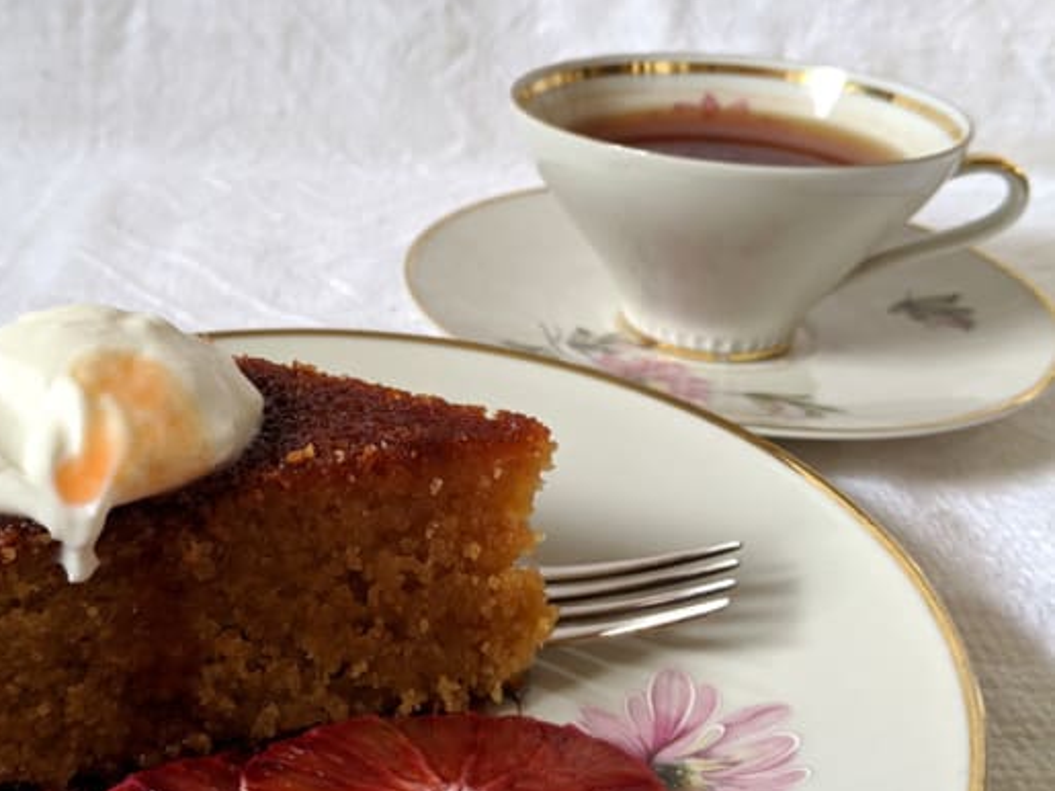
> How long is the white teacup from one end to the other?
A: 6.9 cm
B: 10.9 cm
B
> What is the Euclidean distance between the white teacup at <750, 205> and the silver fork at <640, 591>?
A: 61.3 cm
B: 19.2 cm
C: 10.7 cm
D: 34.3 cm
C
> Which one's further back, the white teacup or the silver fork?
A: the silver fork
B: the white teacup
B
